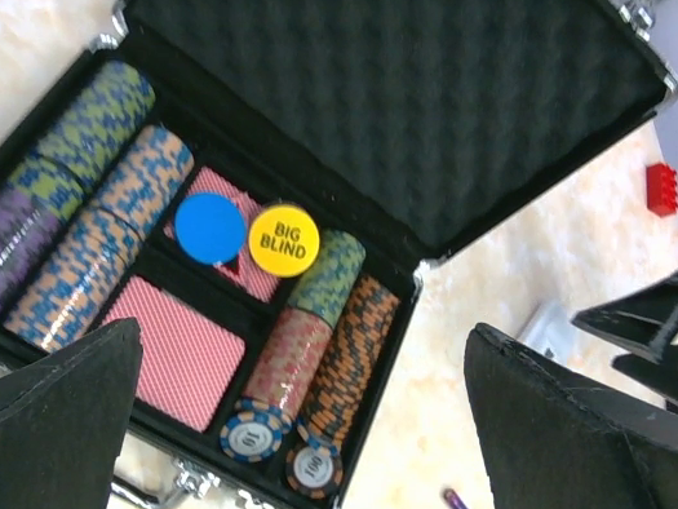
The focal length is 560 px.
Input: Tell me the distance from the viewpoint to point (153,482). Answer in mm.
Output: Its depth is about 338 mm.
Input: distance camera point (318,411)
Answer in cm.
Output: I'd say 37.4 cm.
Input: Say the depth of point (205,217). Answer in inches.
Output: That's 14.7 in.
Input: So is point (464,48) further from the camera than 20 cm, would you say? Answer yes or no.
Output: yes
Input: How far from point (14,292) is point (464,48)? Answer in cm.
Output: It's about 29.8 cm.
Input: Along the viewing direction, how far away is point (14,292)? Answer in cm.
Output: 28.7 cm.
